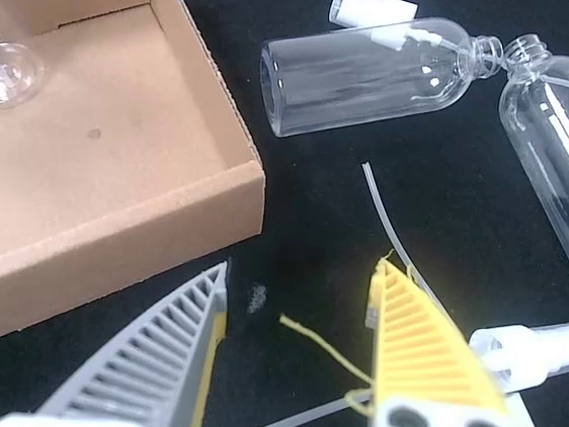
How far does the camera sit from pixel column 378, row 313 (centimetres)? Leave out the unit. 11.3
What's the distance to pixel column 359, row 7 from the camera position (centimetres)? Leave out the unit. 26.6
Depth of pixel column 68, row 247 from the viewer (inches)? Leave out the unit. 5.5
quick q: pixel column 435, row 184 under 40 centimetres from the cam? yes
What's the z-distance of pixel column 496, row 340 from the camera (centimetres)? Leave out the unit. 17.8
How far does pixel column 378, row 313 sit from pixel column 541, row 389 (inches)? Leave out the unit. 4.7
